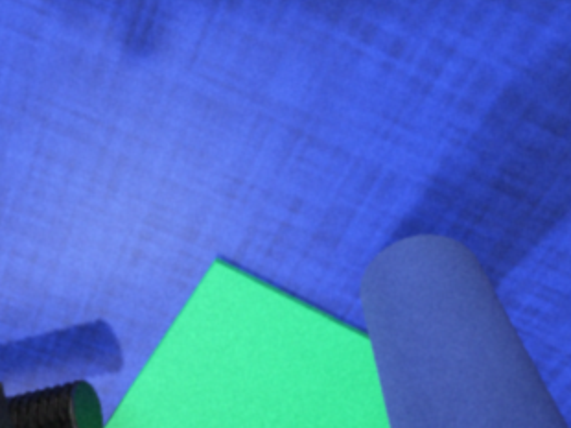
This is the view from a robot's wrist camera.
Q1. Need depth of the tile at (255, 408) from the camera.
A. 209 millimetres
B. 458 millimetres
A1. A

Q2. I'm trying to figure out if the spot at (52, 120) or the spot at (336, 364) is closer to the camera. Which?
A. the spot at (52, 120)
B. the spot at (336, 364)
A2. A

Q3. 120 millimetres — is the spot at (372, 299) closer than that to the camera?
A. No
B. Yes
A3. A

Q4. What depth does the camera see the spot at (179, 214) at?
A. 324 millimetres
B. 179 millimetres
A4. B

